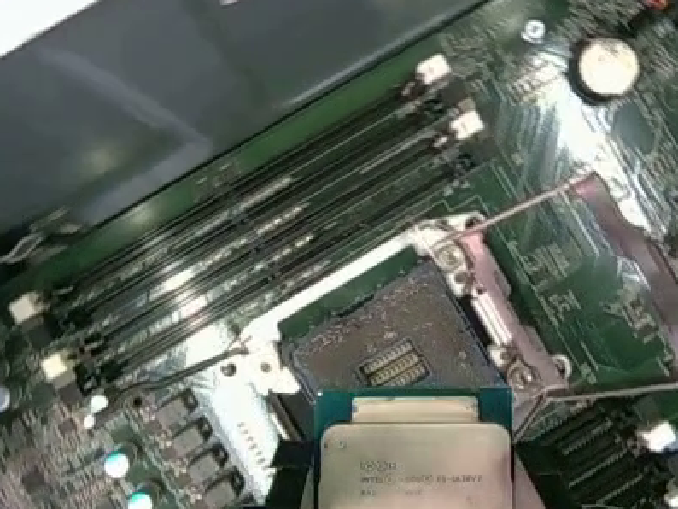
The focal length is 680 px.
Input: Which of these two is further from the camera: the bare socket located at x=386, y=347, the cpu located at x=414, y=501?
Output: bare socket
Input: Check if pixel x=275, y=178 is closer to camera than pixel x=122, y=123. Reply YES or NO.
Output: NO
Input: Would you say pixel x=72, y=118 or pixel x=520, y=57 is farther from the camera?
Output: pixel x=520, y=57
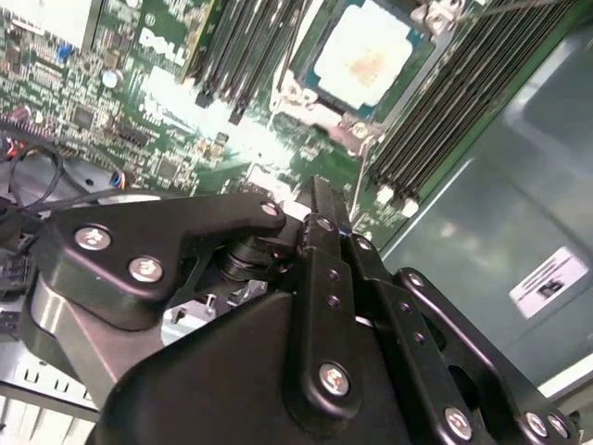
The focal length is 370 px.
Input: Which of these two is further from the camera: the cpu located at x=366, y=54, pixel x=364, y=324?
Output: cpu located at x=366, y=54
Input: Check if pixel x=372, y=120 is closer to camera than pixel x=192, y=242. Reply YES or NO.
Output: NO
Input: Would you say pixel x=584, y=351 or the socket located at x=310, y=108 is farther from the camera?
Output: socket located at x=310, y=108
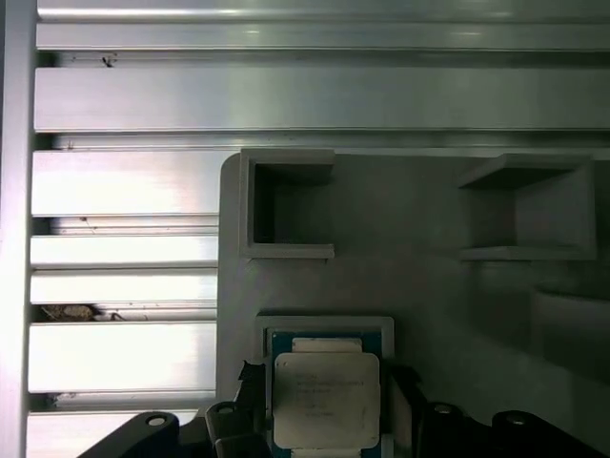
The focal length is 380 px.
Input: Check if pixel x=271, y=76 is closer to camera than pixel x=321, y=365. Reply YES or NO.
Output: NO
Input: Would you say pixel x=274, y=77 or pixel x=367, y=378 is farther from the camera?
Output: pixel x=274, y=77
